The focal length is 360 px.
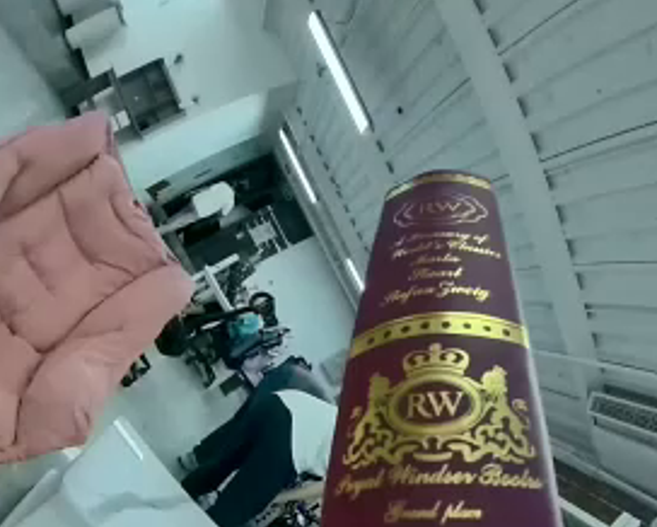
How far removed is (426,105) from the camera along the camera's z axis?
3212mm

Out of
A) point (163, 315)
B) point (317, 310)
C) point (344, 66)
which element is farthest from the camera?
point (317, 310)

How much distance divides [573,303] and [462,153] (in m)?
1.554

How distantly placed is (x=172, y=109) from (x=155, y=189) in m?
1.590

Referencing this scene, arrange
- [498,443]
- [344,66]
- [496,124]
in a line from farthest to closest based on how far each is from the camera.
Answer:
[344,66], [496,124], [498,443]

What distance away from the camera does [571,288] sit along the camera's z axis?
226.8cm

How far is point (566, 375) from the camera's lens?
8.276 feet

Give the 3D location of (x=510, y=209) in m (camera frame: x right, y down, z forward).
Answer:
(1.385, -0.499, 2.726)

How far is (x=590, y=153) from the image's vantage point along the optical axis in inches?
74.25

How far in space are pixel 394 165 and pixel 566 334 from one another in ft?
8.583

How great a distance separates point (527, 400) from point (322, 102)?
5.397 meters

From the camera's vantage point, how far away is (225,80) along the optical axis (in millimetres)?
5062

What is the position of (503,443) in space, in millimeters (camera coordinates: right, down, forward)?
(39, 40, 70)

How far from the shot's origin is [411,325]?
0.324 feet

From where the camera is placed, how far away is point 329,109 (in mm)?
4925

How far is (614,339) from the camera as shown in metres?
2.118

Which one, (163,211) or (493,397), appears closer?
(493,397)

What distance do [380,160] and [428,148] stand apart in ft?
3.218

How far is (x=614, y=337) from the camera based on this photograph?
83.09 inches

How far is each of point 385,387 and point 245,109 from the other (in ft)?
19.423

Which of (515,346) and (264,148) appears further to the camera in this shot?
(264,148)

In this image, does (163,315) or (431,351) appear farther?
(163,315)

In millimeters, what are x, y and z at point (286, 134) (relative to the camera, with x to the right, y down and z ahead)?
(-686, -1986, 6039)
